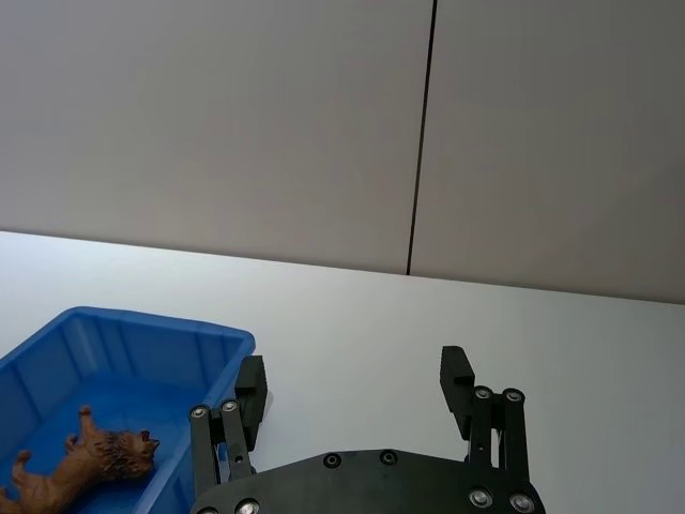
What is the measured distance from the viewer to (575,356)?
43.5cm

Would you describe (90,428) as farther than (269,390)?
No

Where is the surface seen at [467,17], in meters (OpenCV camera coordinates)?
(0.130, -0.246, 0.428)

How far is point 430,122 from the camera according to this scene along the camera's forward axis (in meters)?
0.483

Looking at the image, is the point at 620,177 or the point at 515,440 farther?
the point at 620,177

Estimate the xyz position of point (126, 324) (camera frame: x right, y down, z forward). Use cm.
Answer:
(-18.6, 5.9, 36.4)

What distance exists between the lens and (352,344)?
0.449 metres

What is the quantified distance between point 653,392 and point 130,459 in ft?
1.491

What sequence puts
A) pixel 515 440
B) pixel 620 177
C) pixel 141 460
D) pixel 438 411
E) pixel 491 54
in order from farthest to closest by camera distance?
pixel 620 177 > pixel 491 54 > pixel 438 411 > pixel 141 460 > pixel 515 440

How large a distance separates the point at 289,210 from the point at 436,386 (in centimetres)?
29.7

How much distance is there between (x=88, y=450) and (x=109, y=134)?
16.74 inches

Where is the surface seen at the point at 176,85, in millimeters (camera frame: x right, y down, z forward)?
(-202, -212, 515)

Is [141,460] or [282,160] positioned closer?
[141,460]

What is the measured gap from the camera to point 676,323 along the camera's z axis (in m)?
0.485

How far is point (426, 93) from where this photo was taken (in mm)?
473

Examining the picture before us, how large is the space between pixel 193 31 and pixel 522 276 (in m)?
0.503

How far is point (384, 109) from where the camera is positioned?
1.592 feet

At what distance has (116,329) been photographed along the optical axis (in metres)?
0.370

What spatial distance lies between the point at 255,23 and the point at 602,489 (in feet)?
1.784

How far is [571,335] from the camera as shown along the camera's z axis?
0.465 metres

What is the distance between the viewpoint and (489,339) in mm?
457

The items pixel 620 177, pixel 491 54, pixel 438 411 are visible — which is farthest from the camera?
pixel 620 177

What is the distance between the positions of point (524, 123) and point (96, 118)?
53.5 cm
